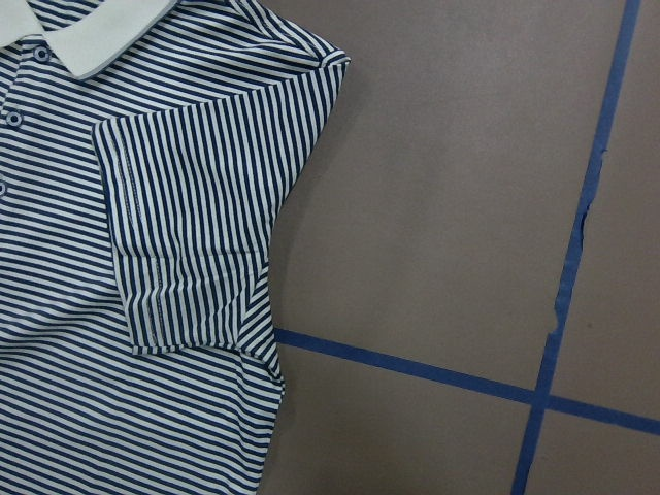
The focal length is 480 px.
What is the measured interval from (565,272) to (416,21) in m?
0.20

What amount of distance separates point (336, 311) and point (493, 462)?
146mm

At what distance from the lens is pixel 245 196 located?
0.32 meters

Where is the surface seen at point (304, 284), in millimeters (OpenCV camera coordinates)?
(-18, 26, 328)

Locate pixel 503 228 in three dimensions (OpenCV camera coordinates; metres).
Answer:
(0.118, -0.012, 0.327)

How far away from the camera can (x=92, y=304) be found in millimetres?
322

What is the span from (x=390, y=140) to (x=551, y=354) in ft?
0.60

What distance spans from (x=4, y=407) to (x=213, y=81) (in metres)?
0.26

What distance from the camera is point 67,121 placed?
0.33 meters

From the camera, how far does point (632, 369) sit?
12.70 inches

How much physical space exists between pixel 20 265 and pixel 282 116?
8.13 inches

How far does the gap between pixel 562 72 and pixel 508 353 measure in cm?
19.7

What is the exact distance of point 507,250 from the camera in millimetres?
327

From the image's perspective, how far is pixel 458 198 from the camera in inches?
12.93

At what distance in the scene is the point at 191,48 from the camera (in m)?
0.33

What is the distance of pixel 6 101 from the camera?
33.0 cm

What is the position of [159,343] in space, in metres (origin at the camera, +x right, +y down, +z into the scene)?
(-0.115, 0.066, 0.320)

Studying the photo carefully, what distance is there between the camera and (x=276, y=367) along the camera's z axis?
0.32 m
